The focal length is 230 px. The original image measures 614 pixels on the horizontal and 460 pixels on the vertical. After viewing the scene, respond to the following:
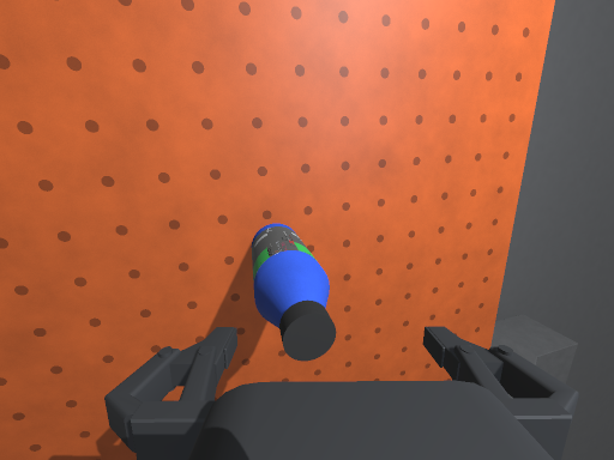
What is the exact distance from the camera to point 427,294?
351mm

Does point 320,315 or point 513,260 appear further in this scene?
point 513,260

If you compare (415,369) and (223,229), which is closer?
(223,229)

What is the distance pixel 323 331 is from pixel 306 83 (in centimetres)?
23.4

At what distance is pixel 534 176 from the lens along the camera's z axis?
145.0 cm

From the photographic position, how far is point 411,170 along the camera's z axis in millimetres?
292

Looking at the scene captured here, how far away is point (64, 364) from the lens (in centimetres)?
24.8

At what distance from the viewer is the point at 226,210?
0.250m

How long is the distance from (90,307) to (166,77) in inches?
9.47

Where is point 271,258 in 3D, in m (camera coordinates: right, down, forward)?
(-0.026, 0.021, 0.173)

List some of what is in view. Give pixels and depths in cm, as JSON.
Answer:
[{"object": "bottle", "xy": [292, 291], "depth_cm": 14.3}]

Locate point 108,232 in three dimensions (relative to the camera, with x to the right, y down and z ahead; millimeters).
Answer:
(-195, 3, 228)

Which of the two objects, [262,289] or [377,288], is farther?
[377,288]

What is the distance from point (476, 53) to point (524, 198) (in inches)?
66.33

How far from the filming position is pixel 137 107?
8.22 inches

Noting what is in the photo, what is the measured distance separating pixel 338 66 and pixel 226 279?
26.2cm

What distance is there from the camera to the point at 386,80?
0.257 m

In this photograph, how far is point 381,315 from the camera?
1.113ft
